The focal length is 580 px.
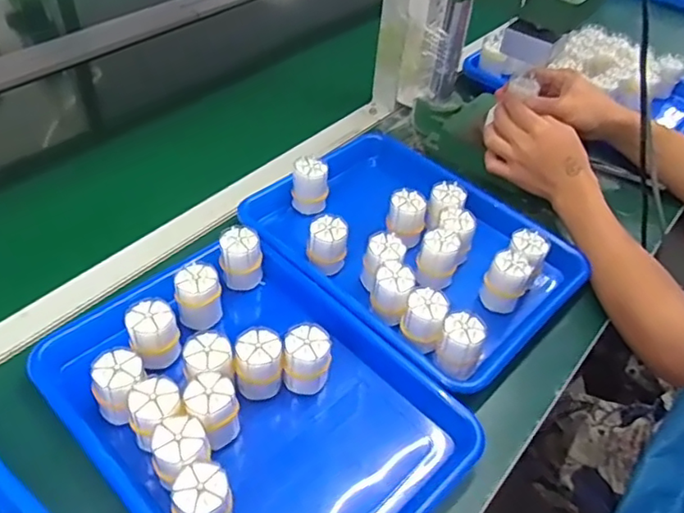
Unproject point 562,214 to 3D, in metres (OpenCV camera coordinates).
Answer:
(0.254, -0.049, 0.672)

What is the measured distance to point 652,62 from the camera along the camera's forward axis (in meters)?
0.902

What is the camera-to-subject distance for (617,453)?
0.719 metres

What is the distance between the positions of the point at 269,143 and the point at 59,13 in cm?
73.6

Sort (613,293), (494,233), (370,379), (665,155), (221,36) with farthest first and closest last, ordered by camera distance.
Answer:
(221,36)
(665,155)
(494,233)
(613,293)
(370,379)

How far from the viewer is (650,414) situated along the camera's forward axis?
0.743m

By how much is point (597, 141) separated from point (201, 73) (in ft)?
4.675

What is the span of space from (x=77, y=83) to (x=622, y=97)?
4.404 ft

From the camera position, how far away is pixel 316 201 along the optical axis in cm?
67.8

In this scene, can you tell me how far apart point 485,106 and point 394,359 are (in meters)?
0.432

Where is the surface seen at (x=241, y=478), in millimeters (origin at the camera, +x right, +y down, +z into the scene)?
(-93, 207, 543)

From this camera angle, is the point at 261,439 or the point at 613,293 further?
the point at 613,293

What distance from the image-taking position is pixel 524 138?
691mm

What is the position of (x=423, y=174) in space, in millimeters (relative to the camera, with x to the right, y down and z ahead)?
(104, -105, 746)

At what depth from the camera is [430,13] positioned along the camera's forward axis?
2.498 feet

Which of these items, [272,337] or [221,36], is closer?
[272,337]

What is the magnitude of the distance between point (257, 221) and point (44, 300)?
232mm

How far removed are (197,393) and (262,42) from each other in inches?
59.71

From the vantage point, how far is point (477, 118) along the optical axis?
795 mm

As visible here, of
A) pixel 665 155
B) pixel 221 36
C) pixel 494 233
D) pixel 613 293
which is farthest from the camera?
pixel 221 36

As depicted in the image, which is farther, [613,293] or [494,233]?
[494,233]

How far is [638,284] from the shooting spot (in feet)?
1.921

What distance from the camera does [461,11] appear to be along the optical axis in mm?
722
